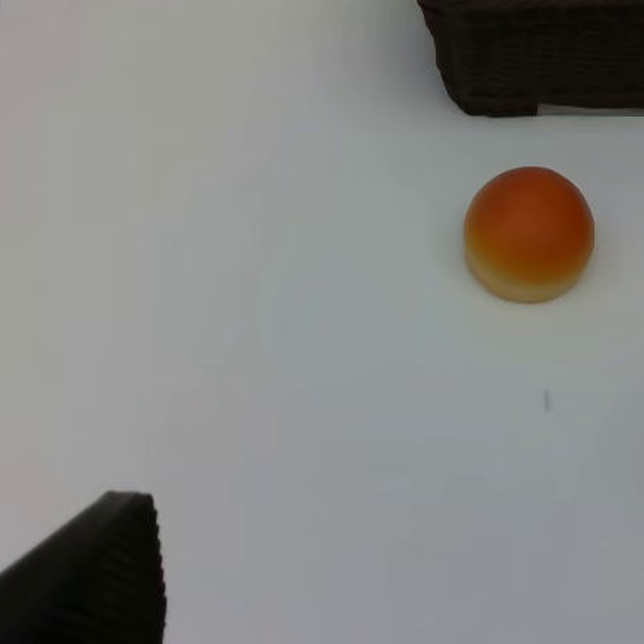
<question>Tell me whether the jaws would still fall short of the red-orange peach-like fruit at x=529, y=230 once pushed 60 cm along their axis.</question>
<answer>no</answer>
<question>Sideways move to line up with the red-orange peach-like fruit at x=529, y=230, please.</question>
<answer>Estimate: 5.0 cm right.</answer>
